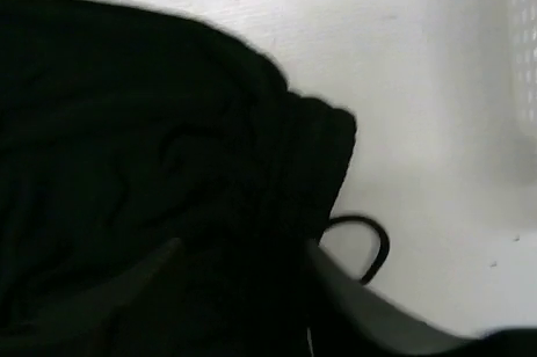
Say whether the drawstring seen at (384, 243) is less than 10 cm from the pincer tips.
no
